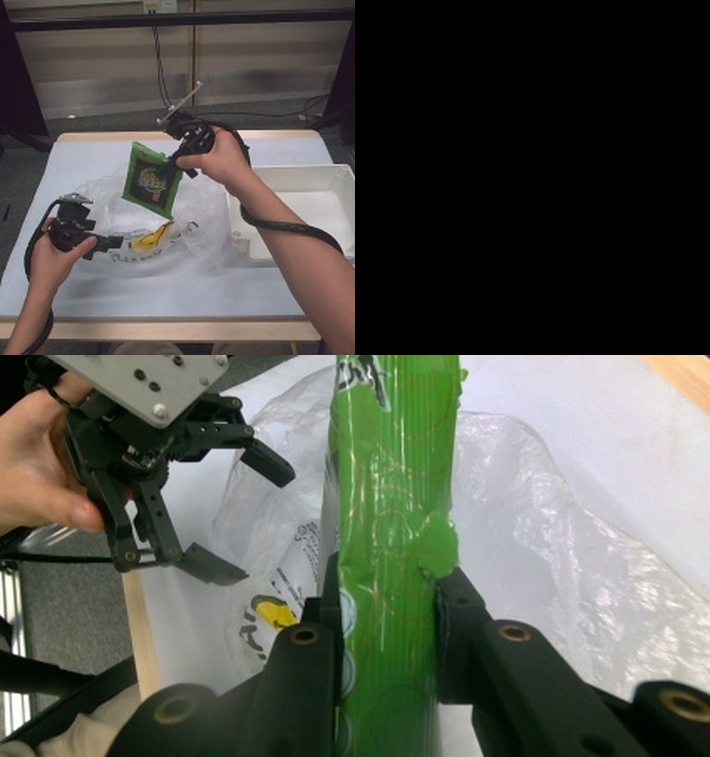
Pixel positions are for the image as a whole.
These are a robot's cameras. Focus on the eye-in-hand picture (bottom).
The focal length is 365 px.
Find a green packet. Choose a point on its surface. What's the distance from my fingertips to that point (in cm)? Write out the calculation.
Where the fingertips would meet: at (383, 576), depth ≈ 11.2 cm
Green packet: at (389, 506), depth ≈ 8.0 cm
Ahead = object depth − fingertip depth = 8.0 − 11.2 = -3.2 cm
Right of the fingertips ≈ -0.1 cm
Down from the fingertips ≈ -1.7 cm
Total distance = √(ahead² + right² + down²) = √((-3.2)² + (-0.1)² + (-1.7)²) = 3.6 cm
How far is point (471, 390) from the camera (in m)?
0.343
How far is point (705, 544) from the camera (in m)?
0.258
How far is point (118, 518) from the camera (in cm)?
20.0
